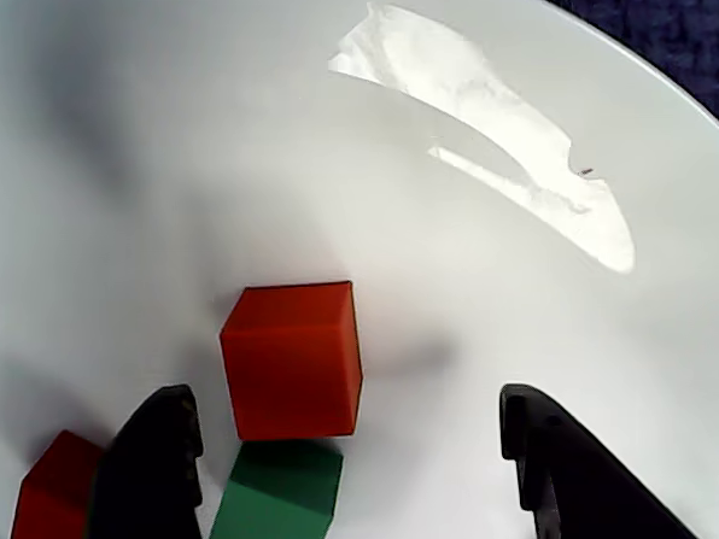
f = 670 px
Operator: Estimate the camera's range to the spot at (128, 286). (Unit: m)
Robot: 0.134 m
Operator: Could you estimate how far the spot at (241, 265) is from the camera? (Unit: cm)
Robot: 12.9 cm
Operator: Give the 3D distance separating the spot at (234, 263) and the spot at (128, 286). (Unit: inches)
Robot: 1.0 in
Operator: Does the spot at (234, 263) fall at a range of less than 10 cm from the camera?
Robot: no
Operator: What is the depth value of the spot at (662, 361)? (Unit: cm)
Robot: 12.6 cm
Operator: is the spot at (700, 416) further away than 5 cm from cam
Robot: yes
